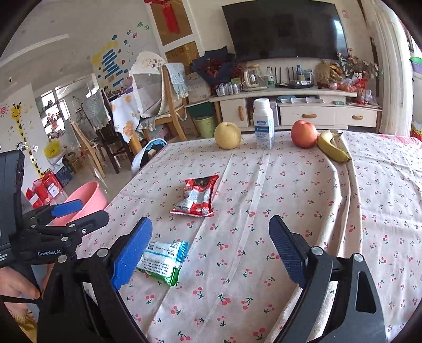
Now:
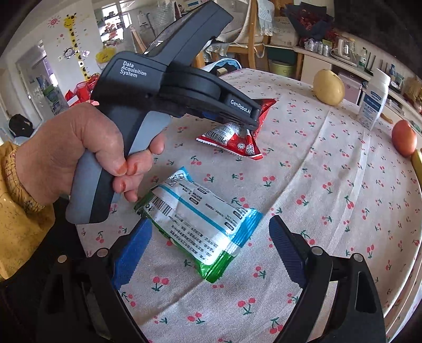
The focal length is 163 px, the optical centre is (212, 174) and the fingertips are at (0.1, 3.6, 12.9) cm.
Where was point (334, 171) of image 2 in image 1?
[235, 199]
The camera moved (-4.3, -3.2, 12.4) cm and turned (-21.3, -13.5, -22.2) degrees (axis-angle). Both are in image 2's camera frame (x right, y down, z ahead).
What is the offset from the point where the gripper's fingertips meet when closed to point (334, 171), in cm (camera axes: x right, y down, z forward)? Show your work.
In image 1: (235, 199)
Lens distortion: too large to triangulate
Estimated depth ≈ 16.6 cm
Right of the camera ≈ 15.8 cm
Down from the camera ≈ -0.4 cm
Offset = (right, down, depth) - fingertips = (15.8, -0.4, 16.6) - (0.1, 3.6, 12.9) = (15.7, -4.0, 3.7) cm
Would closing now pinch that exact spot? no
